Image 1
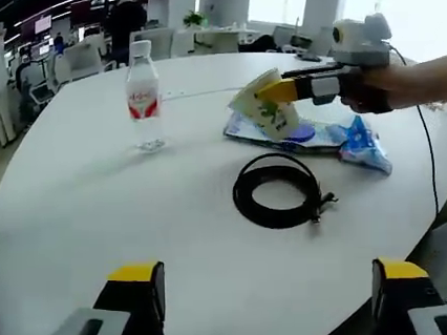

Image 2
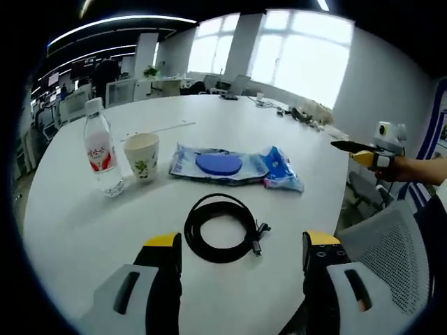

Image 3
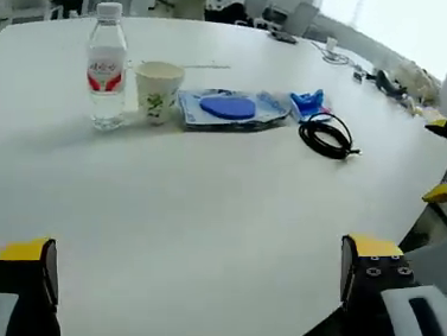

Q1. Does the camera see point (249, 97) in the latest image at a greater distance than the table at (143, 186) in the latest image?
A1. yes

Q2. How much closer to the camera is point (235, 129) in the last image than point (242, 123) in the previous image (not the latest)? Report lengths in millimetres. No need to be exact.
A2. 236 millimeters

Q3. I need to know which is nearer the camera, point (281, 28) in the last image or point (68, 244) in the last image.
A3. point (68, 244) in the last image

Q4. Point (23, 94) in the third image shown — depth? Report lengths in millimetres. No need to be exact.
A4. 339 millimeters

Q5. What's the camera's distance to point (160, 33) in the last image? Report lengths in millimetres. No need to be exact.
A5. 765 millimeters

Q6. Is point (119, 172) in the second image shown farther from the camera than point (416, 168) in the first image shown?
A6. no

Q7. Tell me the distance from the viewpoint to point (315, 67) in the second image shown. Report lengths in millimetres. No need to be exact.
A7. 1627 millimeters

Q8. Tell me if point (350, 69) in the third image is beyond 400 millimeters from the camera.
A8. yes

